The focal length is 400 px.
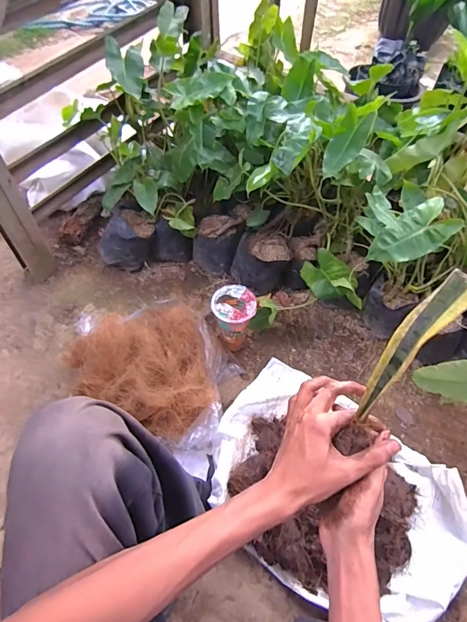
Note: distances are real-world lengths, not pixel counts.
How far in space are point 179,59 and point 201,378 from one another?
81.8 centimetres

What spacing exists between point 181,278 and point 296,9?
1.25 m

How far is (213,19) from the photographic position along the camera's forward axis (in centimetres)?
105.0

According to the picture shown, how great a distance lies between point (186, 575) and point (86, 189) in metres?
1.02

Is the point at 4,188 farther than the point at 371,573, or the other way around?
the point at 4,188

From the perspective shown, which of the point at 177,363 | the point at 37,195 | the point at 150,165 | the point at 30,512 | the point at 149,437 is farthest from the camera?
the point at 37,195

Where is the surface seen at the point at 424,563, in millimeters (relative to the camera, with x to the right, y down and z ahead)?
(325, 430, 676)

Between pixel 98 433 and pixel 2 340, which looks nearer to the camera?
pixel 98 433

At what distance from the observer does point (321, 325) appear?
989 mm

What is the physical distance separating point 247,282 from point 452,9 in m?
1.51

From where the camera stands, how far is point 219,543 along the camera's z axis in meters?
0.36

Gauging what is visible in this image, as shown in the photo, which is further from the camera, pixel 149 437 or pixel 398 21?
pixel 398 21

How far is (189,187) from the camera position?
40.54 inches

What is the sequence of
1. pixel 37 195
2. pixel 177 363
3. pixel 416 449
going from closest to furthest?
pixel 177 363 < pixel 416 449 < pixel 37 195

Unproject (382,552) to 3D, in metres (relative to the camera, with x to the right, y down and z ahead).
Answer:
(0.247, 0.401, 0.660)

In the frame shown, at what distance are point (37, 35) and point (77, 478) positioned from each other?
8.366ft

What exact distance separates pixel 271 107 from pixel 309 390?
58.7 centimetres

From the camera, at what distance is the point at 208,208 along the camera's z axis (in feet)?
3.47

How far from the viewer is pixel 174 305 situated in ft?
2.72

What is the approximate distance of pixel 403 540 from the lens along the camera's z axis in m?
0.68

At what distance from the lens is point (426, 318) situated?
35.3cm

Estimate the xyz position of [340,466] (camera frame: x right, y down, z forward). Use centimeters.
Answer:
(10.4, 15.1, 38.6)

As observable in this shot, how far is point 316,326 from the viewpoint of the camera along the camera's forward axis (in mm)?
988
